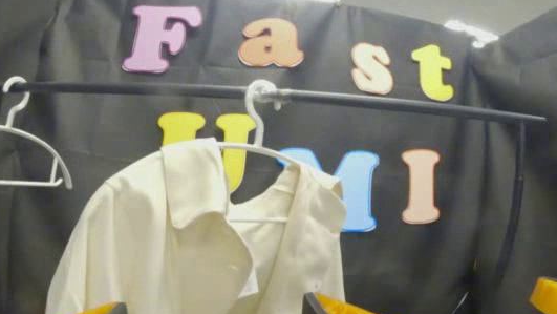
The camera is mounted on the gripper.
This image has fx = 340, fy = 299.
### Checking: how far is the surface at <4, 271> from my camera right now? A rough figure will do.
84 cm

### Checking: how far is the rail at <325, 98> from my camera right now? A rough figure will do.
45 cm

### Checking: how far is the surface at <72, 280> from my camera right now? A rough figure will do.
26 cm

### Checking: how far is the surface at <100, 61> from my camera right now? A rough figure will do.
115 cm

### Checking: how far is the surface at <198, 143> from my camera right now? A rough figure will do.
36 cm

